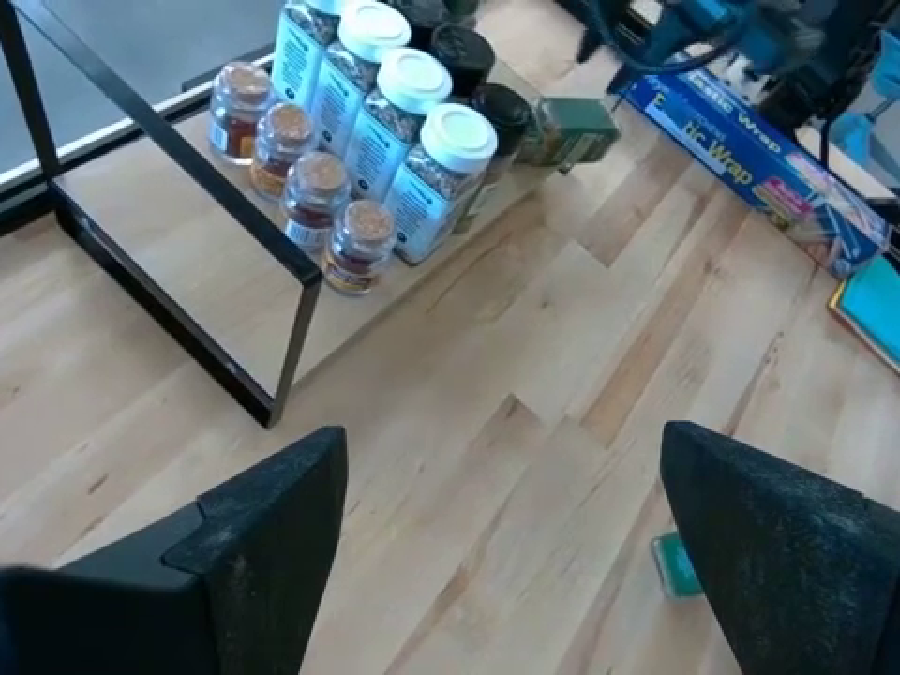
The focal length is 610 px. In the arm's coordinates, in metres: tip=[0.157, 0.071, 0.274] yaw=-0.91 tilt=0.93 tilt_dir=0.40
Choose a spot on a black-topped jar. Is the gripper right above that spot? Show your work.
Black-topped jar: at (462, 49)
Where the gripper would land: (297, 621)
Offset right in the image ≈ 0.044 m
Offset up in the image ≈ 0.322 m
Image right, in the arm's axes = (cos(yaw), sin(yaw)) = (cos(-0.91), sin(-0.91)) = (0.614, -0.790)
Image up, in the arm's axes = (-sin(yaw), cos(yaw)) = (0.790, 0.614)
Move = offset right · image right + offset up · image up = 0.044 · (0.614, -0.790) + 0.322 · (0.790, 0.614) = (0.281, 0.163) m
New position = tip + move = (0.157, 0.071) + (0.281, 0.163) = (0.438, 0.234) m
Length of the move = √(0.281² + 0.163²) = 0.325 m
Lined up (within 0.02 m)? 0.325 ≥ 0.02, so no
